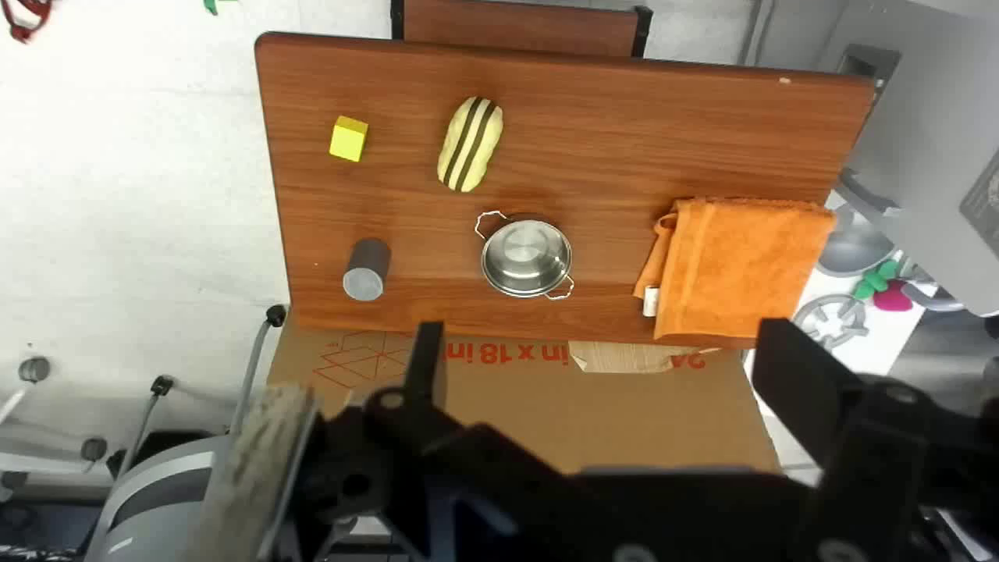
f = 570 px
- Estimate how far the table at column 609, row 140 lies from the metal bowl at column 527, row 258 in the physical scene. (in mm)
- 160mm
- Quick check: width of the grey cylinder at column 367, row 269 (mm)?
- 42mm
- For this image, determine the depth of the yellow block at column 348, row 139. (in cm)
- 55.3cm
